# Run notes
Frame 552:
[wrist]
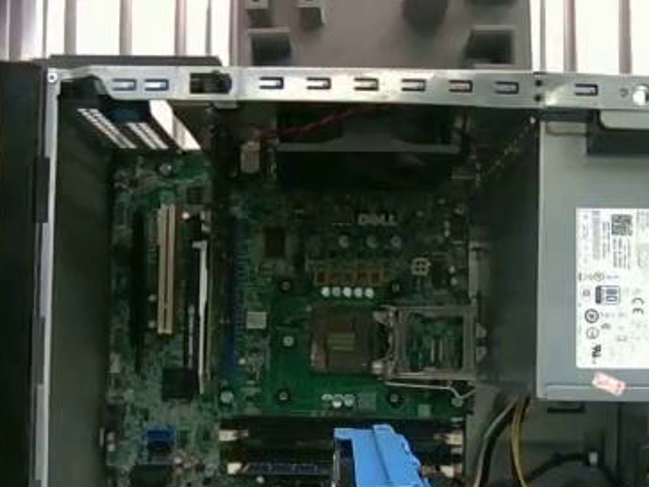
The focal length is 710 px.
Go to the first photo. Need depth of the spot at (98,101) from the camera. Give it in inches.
14.3
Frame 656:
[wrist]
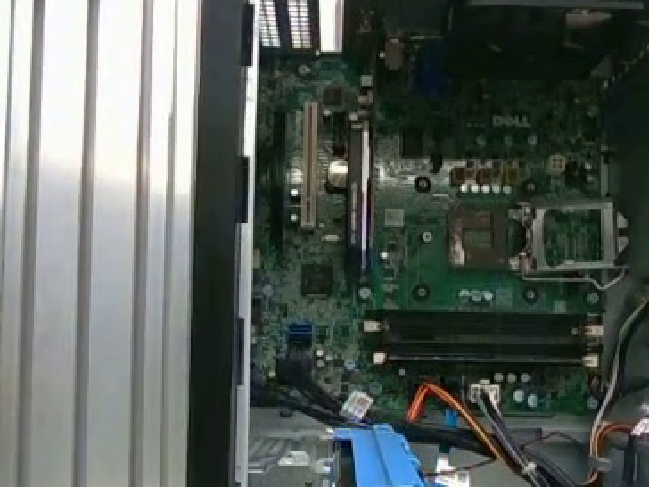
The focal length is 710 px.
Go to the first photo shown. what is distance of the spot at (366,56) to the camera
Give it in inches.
20.2
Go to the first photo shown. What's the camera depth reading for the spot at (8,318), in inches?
12.9
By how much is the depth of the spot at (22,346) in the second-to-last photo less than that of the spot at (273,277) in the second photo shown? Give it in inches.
6.2
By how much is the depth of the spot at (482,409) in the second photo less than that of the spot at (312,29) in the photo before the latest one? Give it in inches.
3.1
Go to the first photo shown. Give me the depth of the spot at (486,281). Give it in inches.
18.6
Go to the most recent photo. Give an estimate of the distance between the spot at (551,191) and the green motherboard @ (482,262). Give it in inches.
2.8
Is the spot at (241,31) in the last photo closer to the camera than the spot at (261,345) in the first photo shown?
yes
